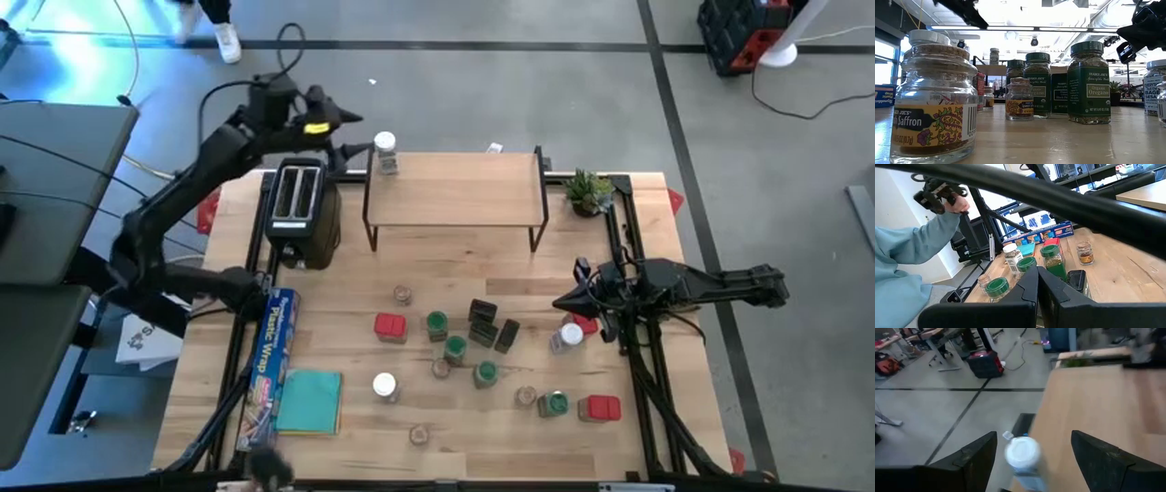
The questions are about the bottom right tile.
which way in the cam pic up or down so the jaws face the jar at <1022, 458> down
Distance from the jaw tips to the jar at <1022, 458> along the approach axis in cm? 5.4
Tell me the sideways distance I'd have to cover to line up with the jar at <1022, 458>. Measure in cm. Count left as positive. +0.8
